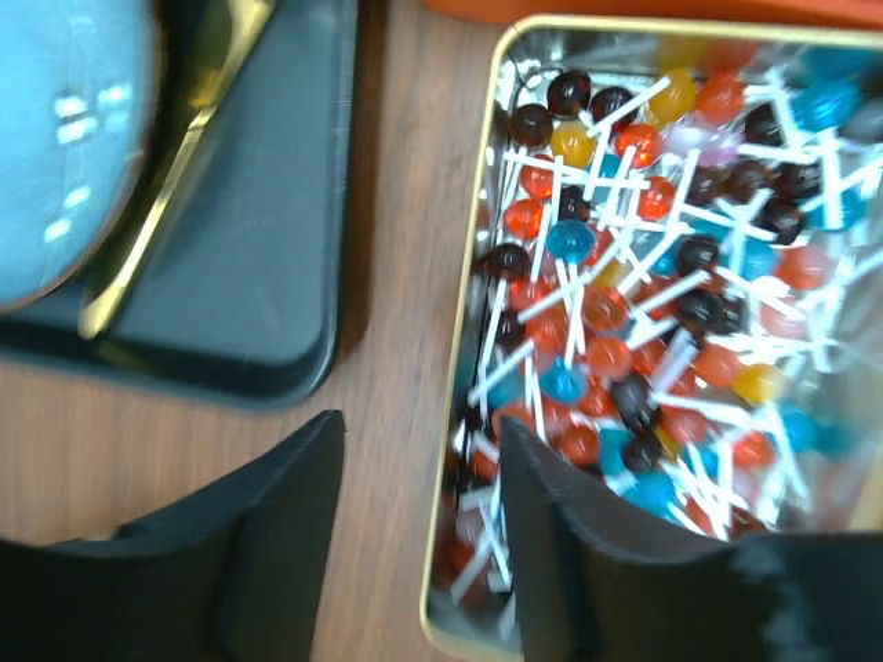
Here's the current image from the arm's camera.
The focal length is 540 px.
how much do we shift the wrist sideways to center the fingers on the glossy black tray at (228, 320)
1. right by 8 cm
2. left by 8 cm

2. left by 8 cm

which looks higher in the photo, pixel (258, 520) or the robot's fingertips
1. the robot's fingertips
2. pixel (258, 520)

1. the robot's fingertips

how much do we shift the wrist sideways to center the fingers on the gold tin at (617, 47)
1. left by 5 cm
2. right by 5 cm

2. right by 5 cm

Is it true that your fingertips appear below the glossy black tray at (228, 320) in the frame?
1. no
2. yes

2. yes

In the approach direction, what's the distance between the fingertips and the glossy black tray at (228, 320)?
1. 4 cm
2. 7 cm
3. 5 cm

2. 7 cm

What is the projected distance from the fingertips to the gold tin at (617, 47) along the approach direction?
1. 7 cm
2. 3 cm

1. 7 cm

